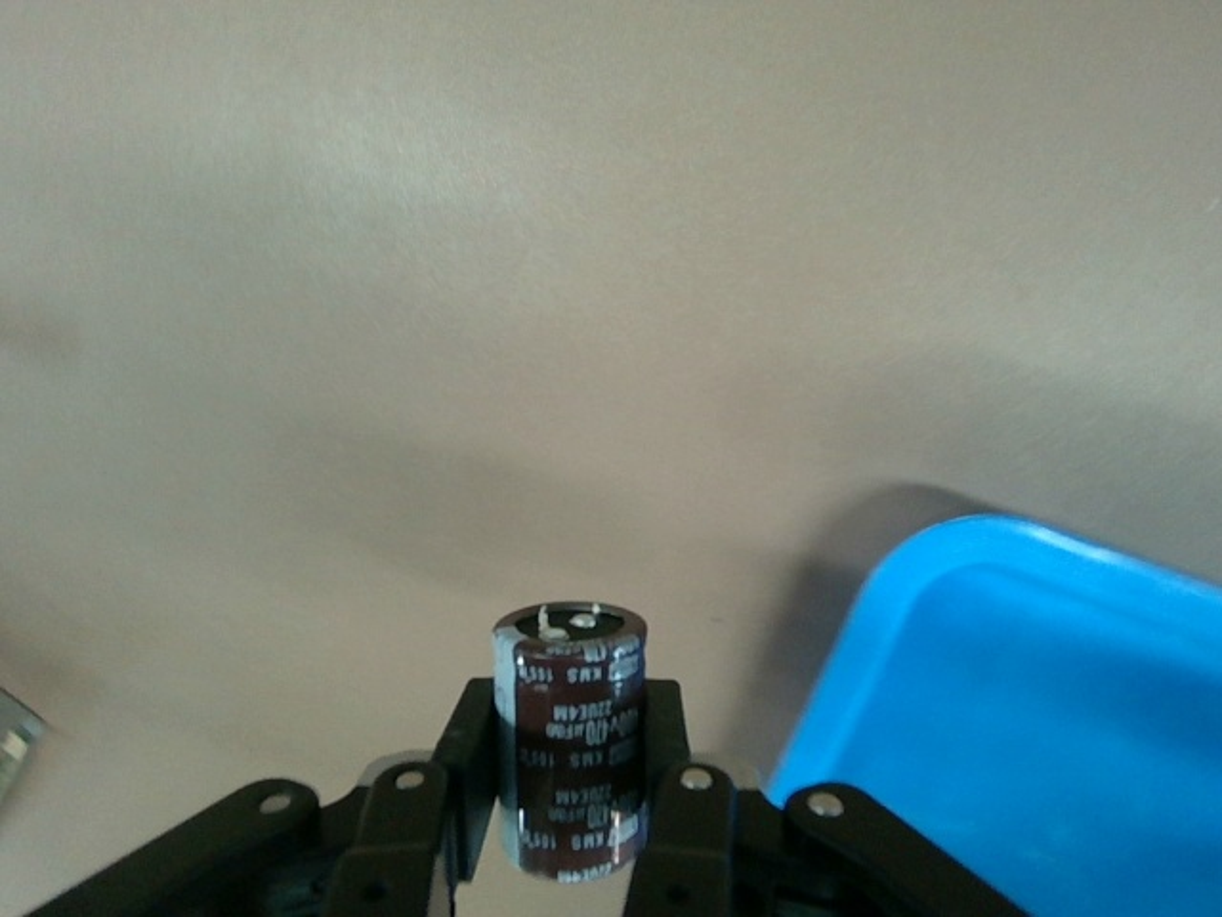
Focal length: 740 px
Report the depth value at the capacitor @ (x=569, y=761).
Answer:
From where the picture was taken, the capacitor @ (x=569, y=761) is about 13.4 centimeters away.
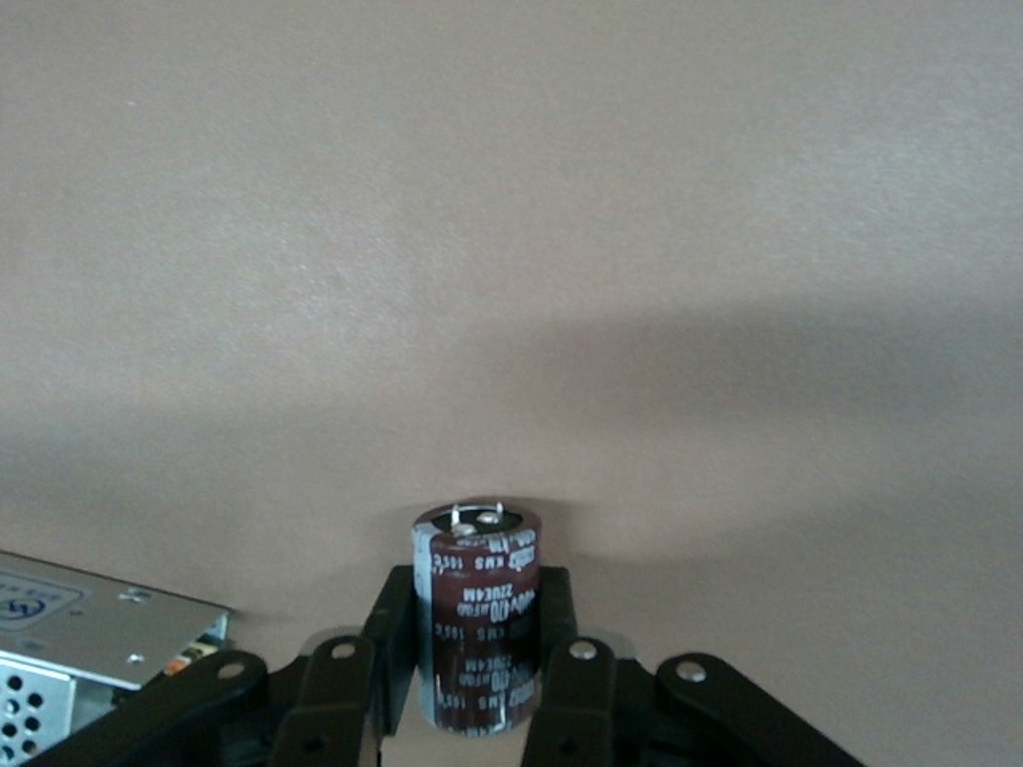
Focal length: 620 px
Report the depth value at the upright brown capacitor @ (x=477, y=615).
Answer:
From where the picture was taken, the upright brown capacitor @ (x=477, y=615) is about 13.4 centimeters away.
